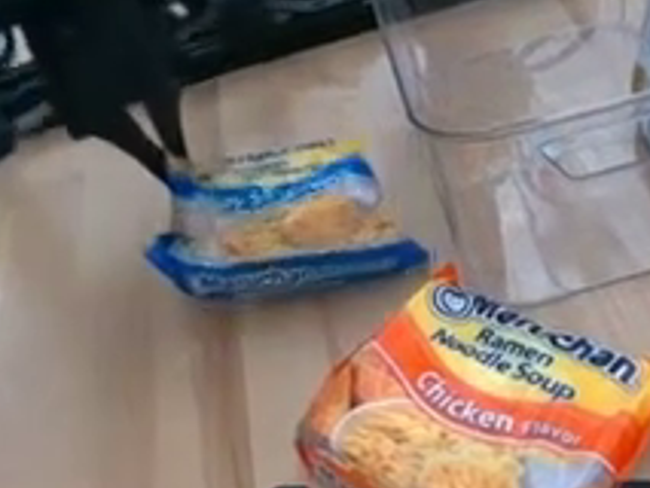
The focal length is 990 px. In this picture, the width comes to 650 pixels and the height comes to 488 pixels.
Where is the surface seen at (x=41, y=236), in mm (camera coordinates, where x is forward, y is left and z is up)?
(614, 172, 3)

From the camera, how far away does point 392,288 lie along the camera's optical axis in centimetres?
49.1

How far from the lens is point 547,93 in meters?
0.582

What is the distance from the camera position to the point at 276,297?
508 millimetres

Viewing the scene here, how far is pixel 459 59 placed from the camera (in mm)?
636

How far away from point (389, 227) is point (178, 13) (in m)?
0.148

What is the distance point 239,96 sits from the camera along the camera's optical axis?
0.674m

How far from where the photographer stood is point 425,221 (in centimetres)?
52.3

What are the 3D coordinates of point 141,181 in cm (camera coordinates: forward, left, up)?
(62.8, 11.3, 3.7)

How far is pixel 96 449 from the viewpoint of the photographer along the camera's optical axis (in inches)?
18.17

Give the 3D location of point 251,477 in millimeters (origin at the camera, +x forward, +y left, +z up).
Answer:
(423, 32, -102)

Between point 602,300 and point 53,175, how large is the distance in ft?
1.244

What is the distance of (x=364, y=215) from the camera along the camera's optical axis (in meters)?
0.492

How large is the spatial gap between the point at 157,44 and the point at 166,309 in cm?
13.7

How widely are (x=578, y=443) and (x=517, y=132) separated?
0.120 metres

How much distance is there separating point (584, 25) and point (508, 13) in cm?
5.0

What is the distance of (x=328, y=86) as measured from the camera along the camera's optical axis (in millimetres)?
653
